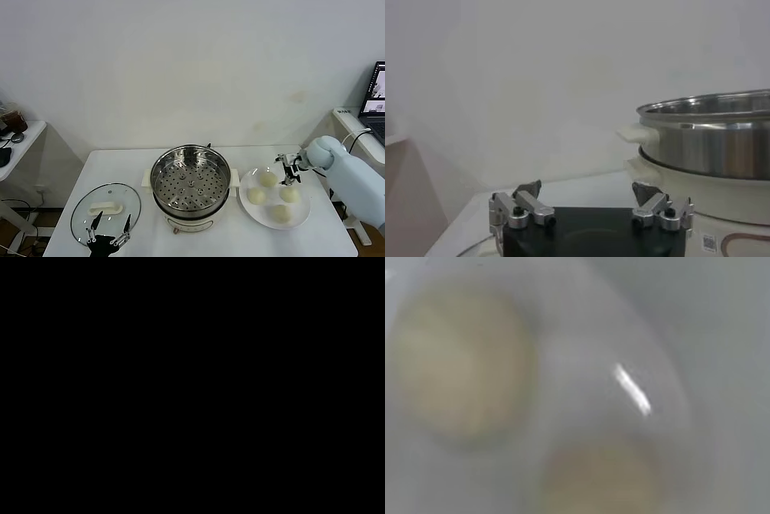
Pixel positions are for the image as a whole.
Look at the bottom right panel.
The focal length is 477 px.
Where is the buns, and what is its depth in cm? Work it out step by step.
Position in the image: (463, 361)
Edges: (463, 284), (463, 441)
Size in pixels = 441 − 284 = 157 px
Physical size ≈ 9.4 cm
Depth = focal length × physical size ÷ size in pixels = 477 × 9.4 ÷ 157 = 28.6 cm
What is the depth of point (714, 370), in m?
0.39
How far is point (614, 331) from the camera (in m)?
0.34
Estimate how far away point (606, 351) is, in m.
0.33
